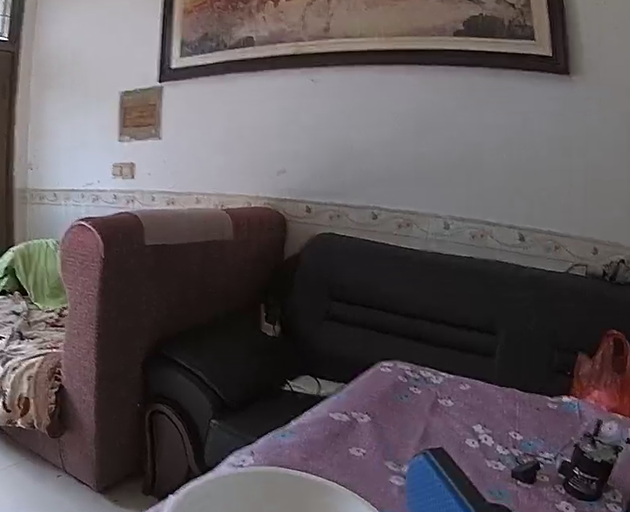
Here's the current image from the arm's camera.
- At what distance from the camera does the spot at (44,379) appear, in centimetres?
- It's about 138.7 cm away.
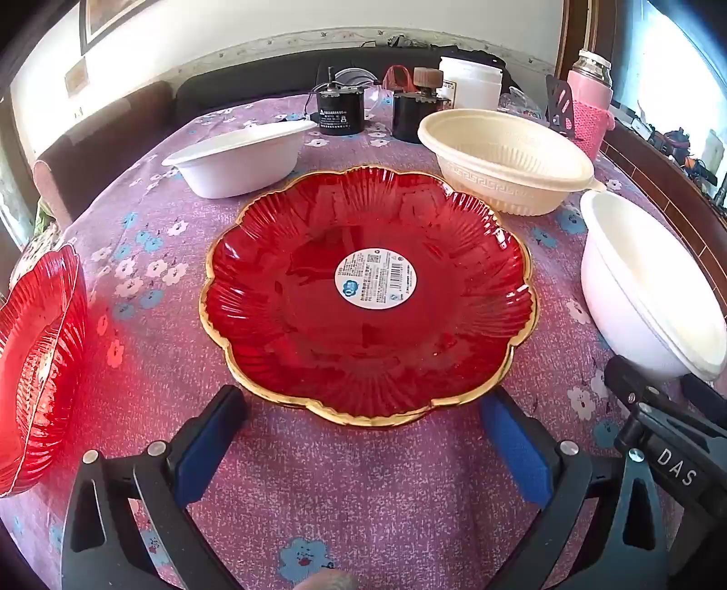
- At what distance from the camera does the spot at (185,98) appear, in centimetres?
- It's about 93.6 cm away.
